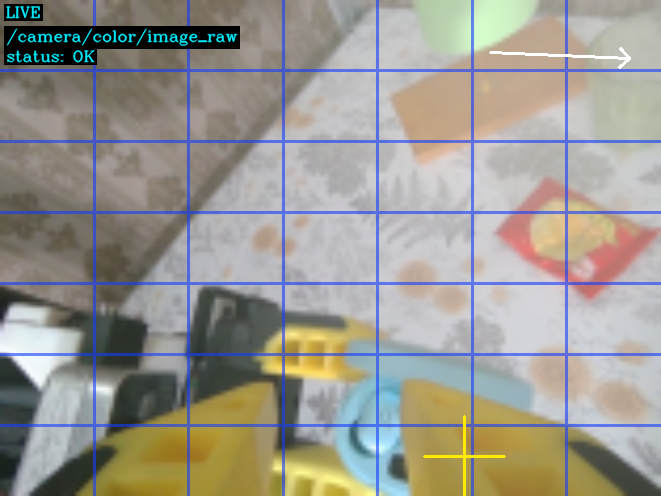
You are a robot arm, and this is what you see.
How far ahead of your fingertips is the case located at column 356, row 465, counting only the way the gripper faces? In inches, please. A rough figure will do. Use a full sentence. The along-axis distance from the fingertips to the case located at column 356, row 465 works out to 1 inch.
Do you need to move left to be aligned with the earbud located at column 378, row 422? no
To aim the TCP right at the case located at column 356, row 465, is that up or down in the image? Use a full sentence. To point straight at the case located at column 356, row 465, the robot's hand shifts in its camera picture down.
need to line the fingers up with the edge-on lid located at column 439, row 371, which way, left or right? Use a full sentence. Aligning the TCP with the edge-on lid located at column 439, row 371 requires a shift to the right.
